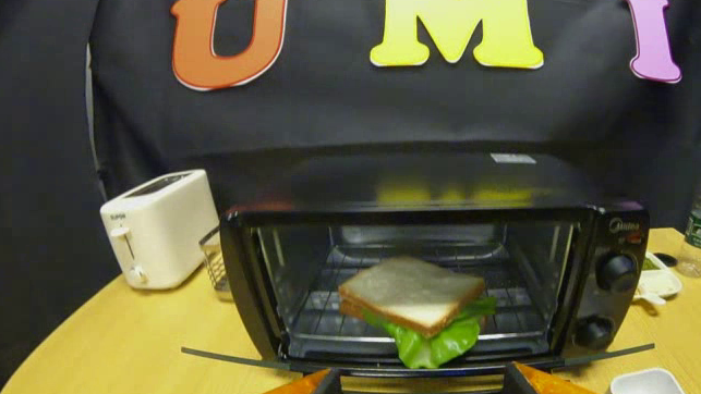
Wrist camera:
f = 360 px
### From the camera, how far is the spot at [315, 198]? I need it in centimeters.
23.8

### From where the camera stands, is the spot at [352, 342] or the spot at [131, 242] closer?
spot at [352, 342]

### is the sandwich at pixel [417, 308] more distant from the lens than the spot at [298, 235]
No.

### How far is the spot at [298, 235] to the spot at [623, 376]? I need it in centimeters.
32.0

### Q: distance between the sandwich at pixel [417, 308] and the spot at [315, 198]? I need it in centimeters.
12.5

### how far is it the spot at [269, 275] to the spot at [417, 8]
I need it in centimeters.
56.2

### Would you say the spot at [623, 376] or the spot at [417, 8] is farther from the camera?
spot at [417, 8]

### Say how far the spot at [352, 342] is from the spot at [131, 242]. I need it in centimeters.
34.8

